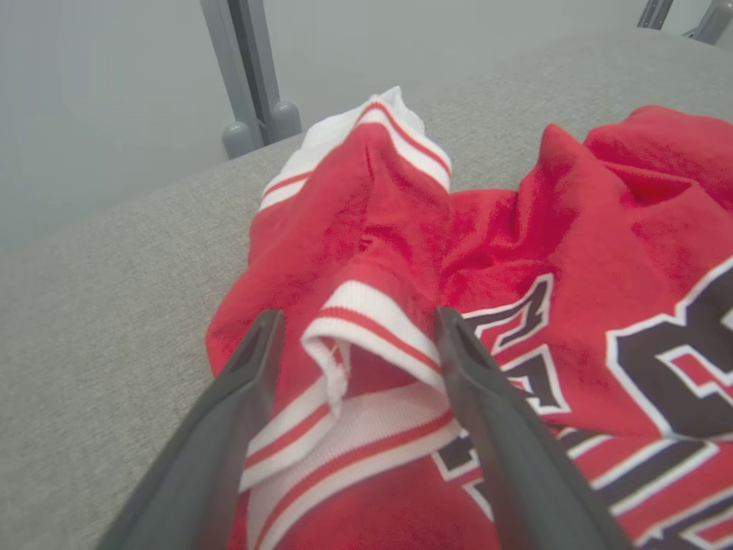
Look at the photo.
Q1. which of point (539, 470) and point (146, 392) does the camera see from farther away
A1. point (146, 392)

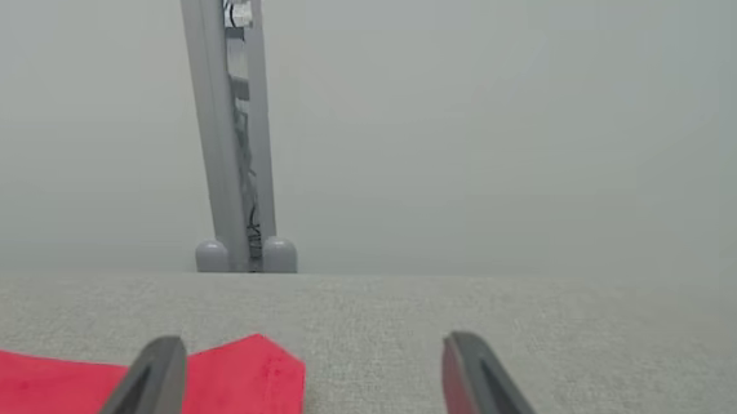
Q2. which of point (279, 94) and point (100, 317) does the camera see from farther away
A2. point (279, 94)

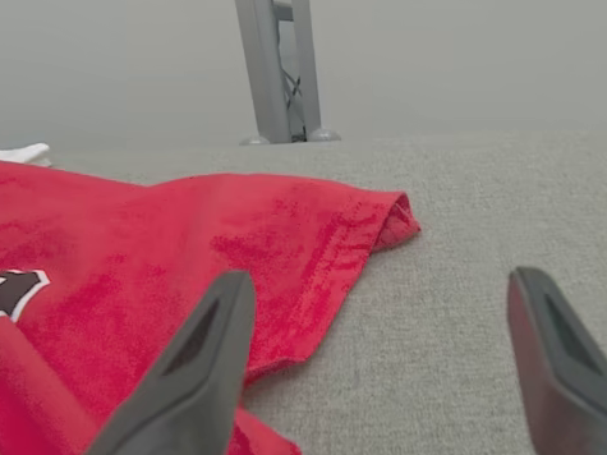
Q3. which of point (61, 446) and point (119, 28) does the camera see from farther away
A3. point (119, 28)

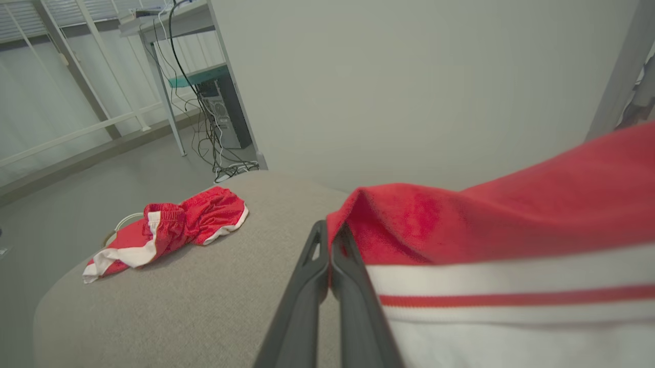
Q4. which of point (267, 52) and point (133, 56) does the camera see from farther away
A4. point (133, 56)

